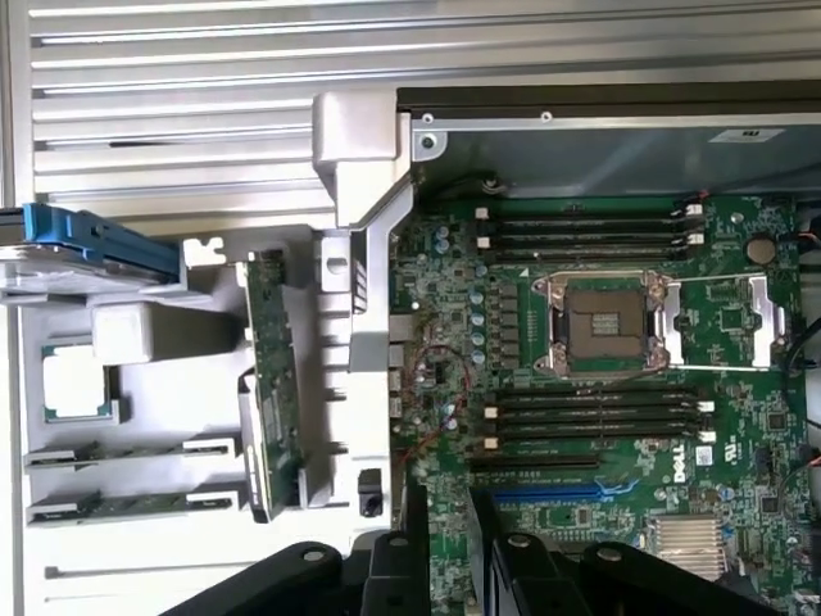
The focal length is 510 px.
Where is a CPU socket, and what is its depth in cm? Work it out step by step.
Position in the image: (608, 324)
Edges: (548, 326), (672, 324)
Size in pixels = √((672 - 548)² + (326 - 324)²) = 124 px
Real size ≈ 8.5 cm
Depth = focal length · real size / size in pixels = 510 · 8.5 / 124 = 35.0 cm
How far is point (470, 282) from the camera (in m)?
0.361
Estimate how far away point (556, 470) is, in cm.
35.6
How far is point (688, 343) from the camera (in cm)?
36.0
